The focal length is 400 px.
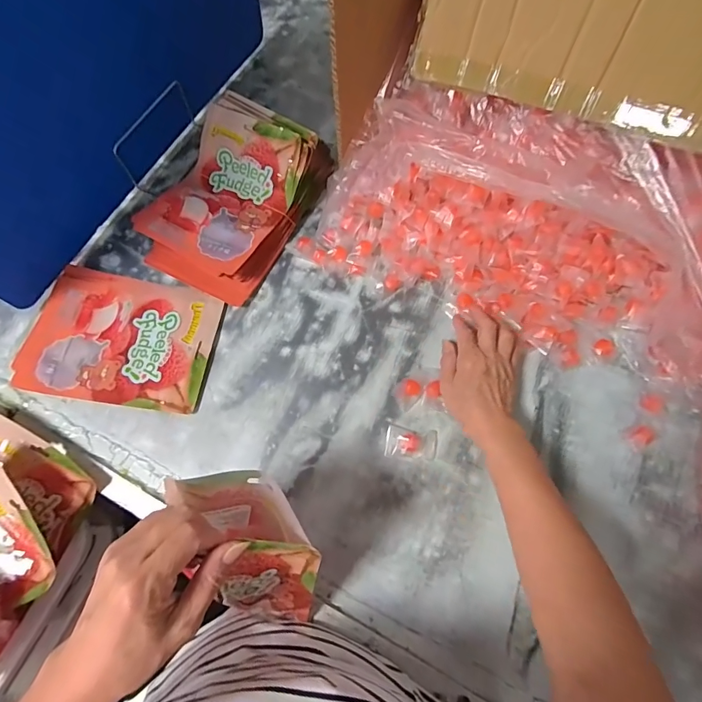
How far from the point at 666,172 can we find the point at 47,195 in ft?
2.416

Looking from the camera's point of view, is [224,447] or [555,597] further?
[224,447]

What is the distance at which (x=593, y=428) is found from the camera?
0.468 m

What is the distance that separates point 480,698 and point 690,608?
0.749 ft

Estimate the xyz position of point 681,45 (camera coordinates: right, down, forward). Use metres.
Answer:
(0.298, -0.275, 0.364)

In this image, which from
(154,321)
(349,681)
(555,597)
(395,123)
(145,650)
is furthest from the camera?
(154,321)

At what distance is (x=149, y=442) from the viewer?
46.7 cm

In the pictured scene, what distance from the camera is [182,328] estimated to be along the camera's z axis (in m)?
0.509

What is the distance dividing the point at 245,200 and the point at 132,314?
0.212 meters

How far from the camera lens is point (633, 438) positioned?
1.482 ft

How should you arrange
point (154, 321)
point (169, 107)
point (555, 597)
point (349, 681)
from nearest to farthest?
point (349, 681) < point (555, 597) < point (154, 321) < point (169, 107)

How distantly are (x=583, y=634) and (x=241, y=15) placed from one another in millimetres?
909

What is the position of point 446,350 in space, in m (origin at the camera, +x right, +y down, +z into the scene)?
(0.114, -0.001, 0.484)

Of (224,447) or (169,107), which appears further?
(169,107)

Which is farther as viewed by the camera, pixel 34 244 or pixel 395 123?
pixel 34 244

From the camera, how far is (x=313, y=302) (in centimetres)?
53.1

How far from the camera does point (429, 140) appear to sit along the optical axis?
0.427m

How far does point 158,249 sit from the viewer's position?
0.550 metres

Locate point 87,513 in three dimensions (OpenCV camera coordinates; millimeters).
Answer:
(-303, 187, 464)

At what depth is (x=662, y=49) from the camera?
37.0 centimetres

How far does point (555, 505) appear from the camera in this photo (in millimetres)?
356

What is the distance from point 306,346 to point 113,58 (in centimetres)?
47.5

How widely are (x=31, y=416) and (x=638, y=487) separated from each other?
706mm
